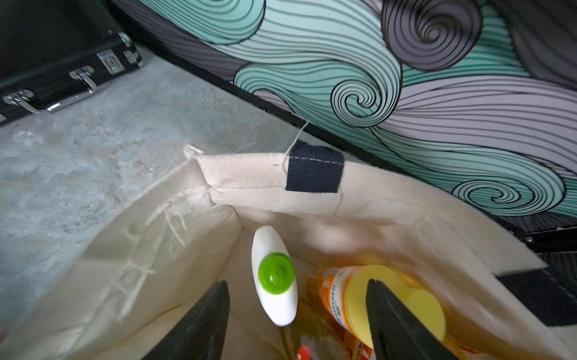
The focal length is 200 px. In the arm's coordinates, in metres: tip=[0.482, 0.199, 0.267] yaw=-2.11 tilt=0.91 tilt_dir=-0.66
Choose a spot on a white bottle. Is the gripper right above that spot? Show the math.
White bottle: pixel (273, 266)
Where the gripper would land: (280, 287)
Gap right in the picture ≈ -0.006 m
Gap up in the picture ≈ 0.015 m
Picture right, in the arm's axes = (cos(yaw), sin(yaw)) = (cos(-2.11), sin(-2.11)) = (-0.513, -0.858)
Picture up, in the arm's axes = (-sin(yaw), cos(yaw)) = (0.858, -0.513)
Move = gap right × picture right + gap up × picture up = -0.006 × (-0.513, -0.858) + 0.015 × (0.858, -0.513) = (0.016, -0.003) m
New position = tip + move = (0.482, 0.199) + (0.016, -0.003) = (0.498, 0.196) m
Distance to move = √(0.016² + (-0.003)²) = 0.016 m
Lined up (within 0.02 m)? 0.016 < 0.02, so yes
